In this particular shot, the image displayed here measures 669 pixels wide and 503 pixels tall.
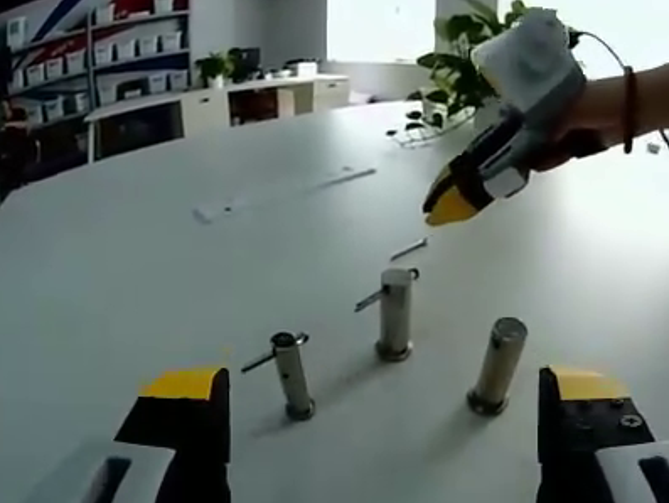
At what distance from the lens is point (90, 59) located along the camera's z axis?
348.7 cm

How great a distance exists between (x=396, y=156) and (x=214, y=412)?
24.96 inches

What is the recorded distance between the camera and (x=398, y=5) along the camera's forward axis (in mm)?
2958

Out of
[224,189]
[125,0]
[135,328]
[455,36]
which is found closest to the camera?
[135,328]

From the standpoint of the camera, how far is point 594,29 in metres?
1.548

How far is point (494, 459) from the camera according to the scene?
0.160 m

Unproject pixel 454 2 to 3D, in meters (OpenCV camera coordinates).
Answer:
(0.947, -2.046, 2.299)

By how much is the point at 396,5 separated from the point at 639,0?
95.53 inches

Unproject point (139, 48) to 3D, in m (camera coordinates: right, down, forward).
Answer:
(-2.866, -2.718, 3.870)

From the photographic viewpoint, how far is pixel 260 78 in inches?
137.20

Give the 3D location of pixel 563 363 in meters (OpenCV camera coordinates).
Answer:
(0.161, 0.086, 0.209)

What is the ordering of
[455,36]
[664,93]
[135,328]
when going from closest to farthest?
[664,93] → [135,328] → [455,36]

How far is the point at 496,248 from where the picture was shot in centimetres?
35.3

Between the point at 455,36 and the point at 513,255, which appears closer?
the point at 513,255

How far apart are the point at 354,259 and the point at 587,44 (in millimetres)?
2478

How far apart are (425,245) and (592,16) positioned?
2.489m

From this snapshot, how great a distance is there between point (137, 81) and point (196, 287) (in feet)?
16.959

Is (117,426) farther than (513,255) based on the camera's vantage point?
No

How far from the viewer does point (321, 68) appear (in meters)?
4.284

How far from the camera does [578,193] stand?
18.78 inches

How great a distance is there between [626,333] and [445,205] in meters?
0.197

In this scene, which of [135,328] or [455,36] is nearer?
[135,328]

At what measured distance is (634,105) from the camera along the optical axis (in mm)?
170
